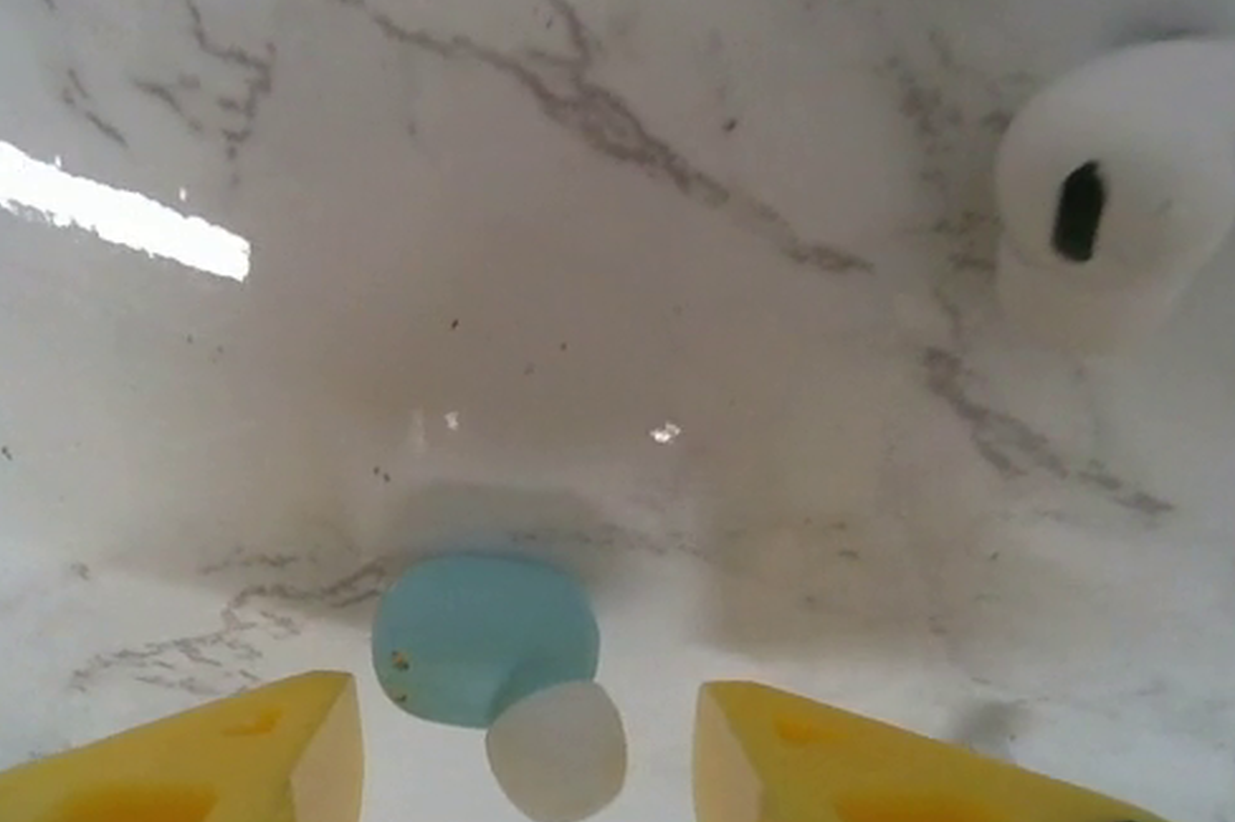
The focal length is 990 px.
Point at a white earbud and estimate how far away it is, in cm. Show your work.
Position in the image: (1132, 183)
Opposite edges: (1065, 76), (1214, 251)
Span in the image = √((1214 − 1065)² + (251 − 76)²) = 230 px
True span ≈ 1.5 cm
Depth = focal length × true span / span in the image = 990 × 1.5 / 230 = 6.5 cm
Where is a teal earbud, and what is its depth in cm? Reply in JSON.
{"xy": [474, 643], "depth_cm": 8.9}
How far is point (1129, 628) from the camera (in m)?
0.097
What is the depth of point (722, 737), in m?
0.082
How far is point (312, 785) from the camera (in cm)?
7.6
